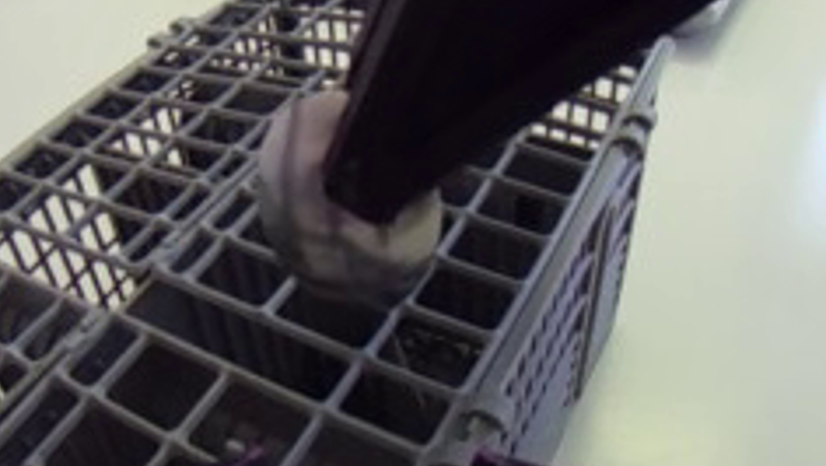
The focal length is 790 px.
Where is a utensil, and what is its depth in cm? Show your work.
Position in the image: (358, 233)
Edge pixels: (268, 128), (411, 282)
Span in the image = √((411 - 268)² + (282 - 128)²) = 210 px
Real span ≈ 3.9 cm
Distance from the camera = focal length · real span / span in the image = 790 · 3.9 / 210 = 14.7 cm
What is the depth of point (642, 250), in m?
0.329
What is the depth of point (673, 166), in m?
0.369
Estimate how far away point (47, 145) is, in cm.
20.3
